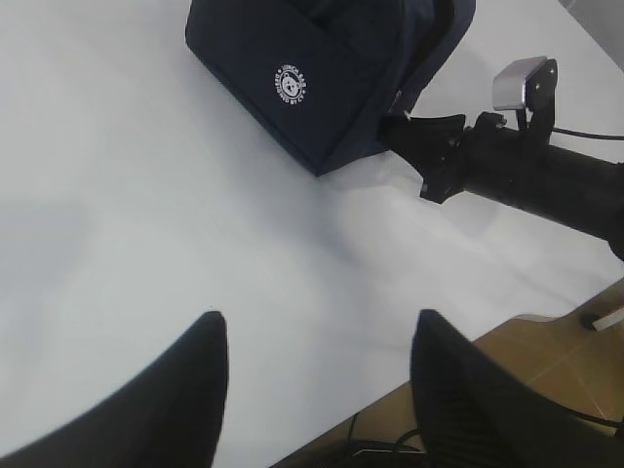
Prompt: Range to the spot at (436,366)?
Response: Roughly 3.9 in

Prompt: Need to know if the spot at (45,430) is further from the camera than the lunch bag at (292,58).
Response: No

Prompt: Where along the depth axis is the spot at (292,370), counting from the camera?
Response: Roughly 15.2 in

Prompt: Distance from the spot at (320,182) to the lunch bag at (292,58)?
Response: Roughly 5.1 in

Prompt: Along the viewing direction, how far away is the spot at (467,278)?
Response: Roughly 18.9 in

Prompt: Which one is deeper in the image, the spot at (320,182) or the spot at (547,379)?
Response: The spot at (547,379)

